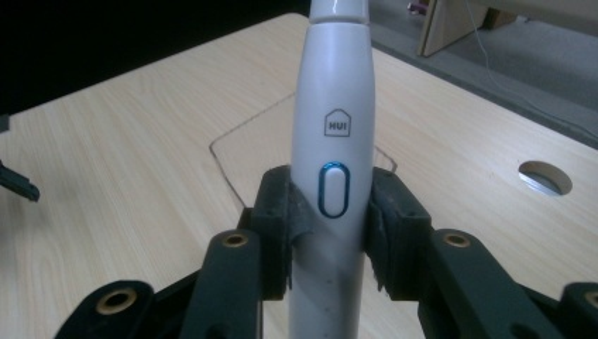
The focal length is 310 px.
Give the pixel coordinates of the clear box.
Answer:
(236,151)

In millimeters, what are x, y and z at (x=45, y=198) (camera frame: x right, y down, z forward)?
(-285, 33, 344)

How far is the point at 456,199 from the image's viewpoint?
0.315 metres

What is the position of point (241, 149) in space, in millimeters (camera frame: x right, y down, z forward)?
(-47, -17, 255)

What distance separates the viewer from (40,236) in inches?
12.21

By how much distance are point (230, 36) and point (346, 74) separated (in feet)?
1.897

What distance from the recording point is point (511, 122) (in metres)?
0.391

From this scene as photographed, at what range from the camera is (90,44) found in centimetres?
52.8

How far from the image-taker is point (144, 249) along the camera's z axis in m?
0.295

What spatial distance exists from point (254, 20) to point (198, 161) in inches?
17.31

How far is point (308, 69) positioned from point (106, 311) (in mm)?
70

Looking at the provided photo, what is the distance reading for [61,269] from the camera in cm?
28.6

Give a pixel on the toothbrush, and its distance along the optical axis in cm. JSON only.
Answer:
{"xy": [334, 149], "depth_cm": 8.3}

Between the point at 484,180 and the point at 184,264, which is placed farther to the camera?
the point at 484,180

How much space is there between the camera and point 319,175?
85 millimetres

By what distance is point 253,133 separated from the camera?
9.90 inches

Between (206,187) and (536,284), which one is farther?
(206,187)

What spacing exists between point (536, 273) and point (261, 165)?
0.256 metres

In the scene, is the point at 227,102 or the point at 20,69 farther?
the point at 20,69
